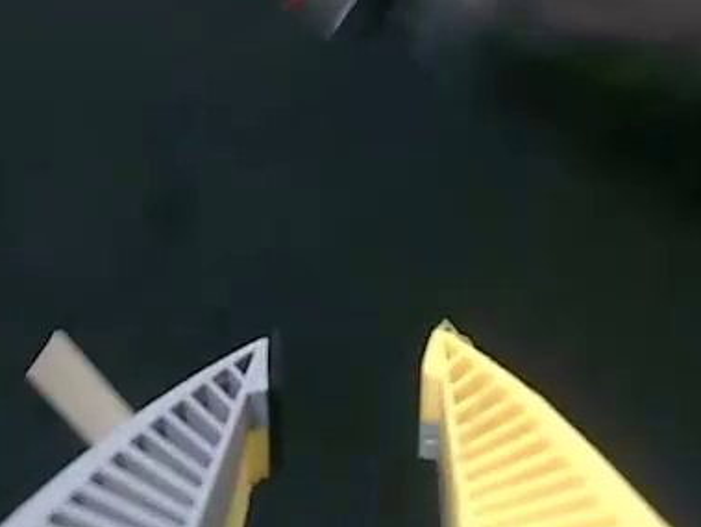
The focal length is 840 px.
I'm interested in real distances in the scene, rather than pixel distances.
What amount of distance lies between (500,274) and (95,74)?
227 mm

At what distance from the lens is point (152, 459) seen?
0.099m

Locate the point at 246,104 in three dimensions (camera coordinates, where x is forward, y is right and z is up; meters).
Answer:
(0.439, -0.055, 0.084)

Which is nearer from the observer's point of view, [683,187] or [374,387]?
[374,387]

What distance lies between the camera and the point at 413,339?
1.242 ft

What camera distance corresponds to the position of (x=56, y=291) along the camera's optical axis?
341mm

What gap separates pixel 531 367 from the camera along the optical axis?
0.389 m

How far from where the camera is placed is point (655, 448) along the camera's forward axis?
0.380 meters

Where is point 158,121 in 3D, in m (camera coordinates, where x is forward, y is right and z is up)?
(0.413, -0.096, 0.071)

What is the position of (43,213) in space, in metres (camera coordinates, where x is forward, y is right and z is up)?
(0.361, -0.133, 0.022)

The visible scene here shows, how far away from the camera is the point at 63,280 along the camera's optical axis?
34.5 centimetres

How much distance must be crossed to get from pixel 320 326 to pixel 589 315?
137 mm

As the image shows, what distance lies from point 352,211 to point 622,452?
16.2 centimetres

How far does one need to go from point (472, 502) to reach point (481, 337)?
0.988 ft

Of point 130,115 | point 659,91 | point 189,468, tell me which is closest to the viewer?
point 189,468

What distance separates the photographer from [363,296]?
38.3 cm

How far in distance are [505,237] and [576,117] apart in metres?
0.344

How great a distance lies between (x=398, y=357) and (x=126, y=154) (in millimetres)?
159

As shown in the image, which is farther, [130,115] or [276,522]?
[130,115]

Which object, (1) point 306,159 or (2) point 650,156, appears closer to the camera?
(1) point 306,159

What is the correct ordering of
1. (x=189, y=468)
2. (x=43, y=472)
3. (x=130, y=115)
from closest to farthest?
1. (x=189, y=468)
2. (x=43, y=472)
3. (x=130, y=115)

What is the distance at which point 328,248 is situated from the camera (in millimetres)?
394

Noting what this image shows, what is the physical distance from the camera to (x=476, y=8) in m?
0.719
